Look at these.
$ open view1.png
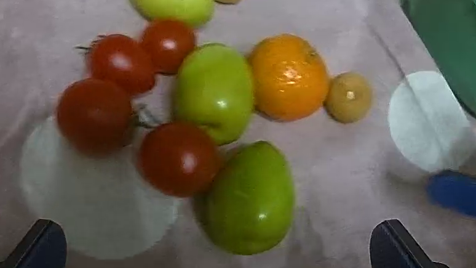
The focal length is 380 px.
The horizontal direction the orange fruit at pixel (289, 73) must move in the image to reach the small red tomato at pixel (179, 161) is left.
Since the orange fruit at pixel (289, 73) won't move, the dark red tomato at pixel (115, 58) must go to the right in the image to meet it.
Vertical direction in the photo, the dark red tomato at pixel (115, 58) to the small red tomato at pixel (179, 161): down.
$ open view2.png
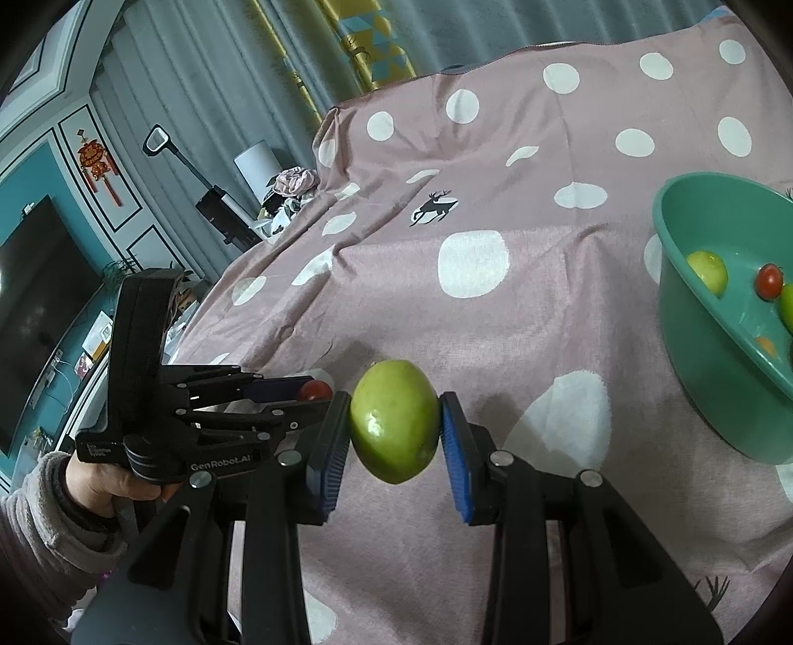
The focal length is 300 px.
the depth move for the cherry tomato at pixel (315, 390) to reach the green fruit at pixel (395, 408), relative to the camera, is closer
